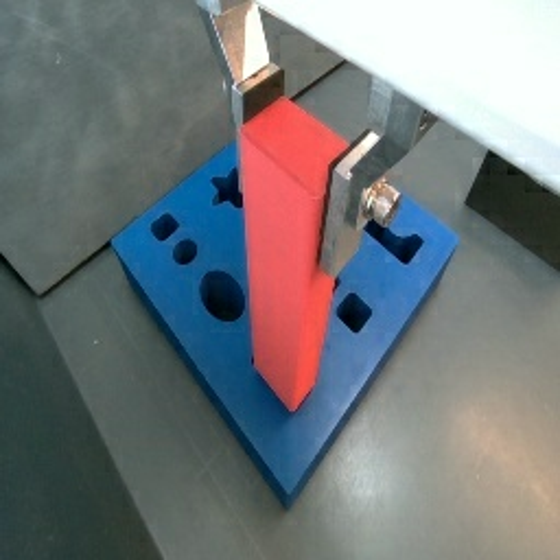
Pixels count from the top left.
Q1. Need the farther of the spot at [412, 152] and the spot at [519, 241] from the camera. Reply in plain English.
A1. Of the spot at [412, 152] and the spot at [519, 241], the more distant from the viewpoint is the spot at [412, 152].

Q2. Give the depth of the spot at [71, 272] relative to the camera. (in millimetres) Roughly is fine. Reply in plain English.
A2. From where the picture was taken, the spot at [71, 272] is about 369 mm away.

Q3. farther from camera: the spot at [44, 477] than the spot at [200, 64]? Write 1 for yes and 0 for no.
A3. 0

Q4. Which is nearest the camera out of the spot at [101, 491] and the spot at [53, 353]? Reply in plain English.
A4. For the spot at [101, 491] versus the spot at [53, 353], closer to the camera is the spot at [101, 491].

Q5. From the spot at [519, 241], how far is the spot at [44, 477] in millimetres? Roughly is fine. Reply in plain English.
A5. The spot at [519, 241] and the spot at [44, 477] sit about 464 mm from each other.

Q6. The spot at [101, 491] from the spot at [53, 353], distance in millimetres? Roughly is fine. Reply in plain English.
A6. In the real scene, the spot at [101, 491] and the spot at [53, 353] are separated by 123 mm, point to point.

